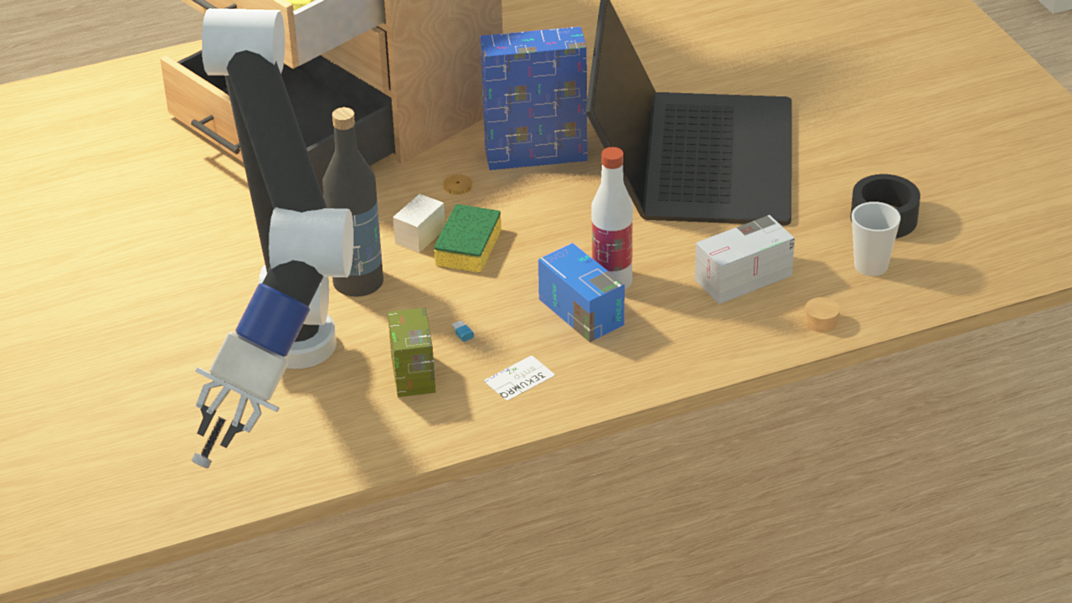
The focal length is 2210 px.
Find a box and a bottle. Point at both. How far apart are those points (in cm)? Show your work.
Box: at (534, 97), depth ≈ 343.0 cm
Bottle: at (613, 219), depth ≈ 317.8 cm
Difference in the image plane ≈ 22.9 cm
Depth difference = 343.0 - 317.8 = 25.2 cm
Distance = √(difference in the image plane² + depth difference²) = √(22.9² + 25.2²) = 34.1 cm
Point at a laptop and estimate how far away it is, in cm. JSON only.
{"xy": [688, 141], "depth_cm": 353.6}
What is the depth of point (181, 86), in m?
3.550
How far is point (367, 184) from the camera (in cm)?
315.9
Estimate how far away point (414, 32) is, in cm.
340.3
